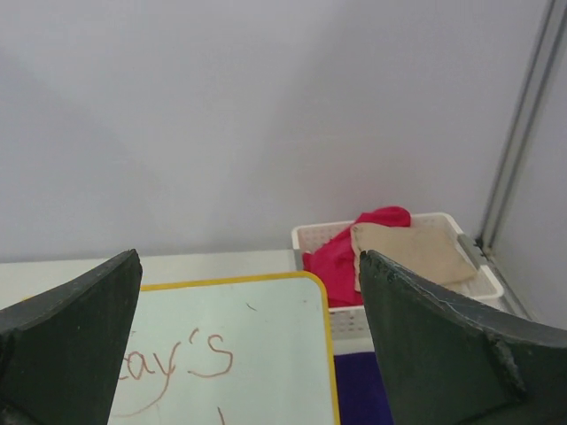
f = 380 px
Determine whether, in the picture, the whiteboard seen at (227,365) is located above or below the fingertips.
Below.
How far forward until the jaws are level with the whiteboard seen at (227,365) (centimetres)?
5.0 cm.
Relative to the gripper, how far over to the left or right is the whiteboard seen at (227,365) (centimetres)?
Left: 2.5 cm.
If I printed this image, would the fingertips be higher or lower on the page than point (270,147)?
Lower.
